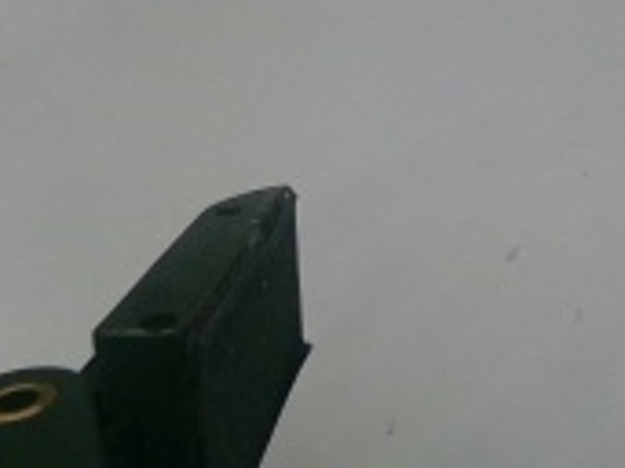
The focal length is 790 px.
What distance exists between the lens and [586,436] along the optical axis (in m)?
0.155

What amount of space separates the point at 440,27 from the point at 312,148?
0.211ft

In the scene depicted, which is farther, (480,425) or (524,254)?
(524,254)

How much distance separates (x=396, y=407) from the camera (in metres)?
0.163

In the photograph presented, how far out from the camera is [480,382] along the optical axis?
16.5cm

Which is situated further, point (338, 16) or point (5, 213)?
point (338, 16)

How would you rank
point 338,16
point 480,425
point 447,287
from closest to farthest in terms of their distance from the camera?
point 480,425, point 447,287, point 338,16

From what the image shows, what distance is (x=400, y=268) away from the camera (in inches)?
7.25

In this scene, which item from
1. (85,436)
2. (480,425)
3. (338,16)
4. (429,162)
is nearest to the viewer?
(85,436)

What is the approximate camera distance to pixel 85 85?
0.743ft

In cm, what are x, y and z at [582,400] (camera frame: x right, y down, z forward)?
(5.7, 3.5, 16.1)

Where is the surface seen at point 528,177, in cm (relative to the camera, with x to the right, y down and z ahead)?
(5.6, -1.5, 20.0)

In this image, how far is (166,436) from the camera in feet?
0.243

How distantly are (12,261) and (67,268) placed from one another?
12 millimetres

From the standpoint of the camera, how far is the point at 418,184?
7.87 inches

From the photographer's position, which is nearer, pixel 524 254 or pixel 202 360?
pixel 202 360

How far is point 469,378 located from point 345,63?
0.105 m

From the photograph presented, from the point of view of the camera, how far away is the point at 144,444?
74mm

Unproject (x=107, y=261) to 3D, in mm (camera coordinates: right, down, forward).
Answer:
(-45, 6, 189)

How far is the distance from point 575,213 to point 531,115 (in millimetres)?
37

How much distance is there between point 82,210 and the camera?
0.654 feet

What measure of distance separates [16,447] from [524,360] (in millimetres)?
122
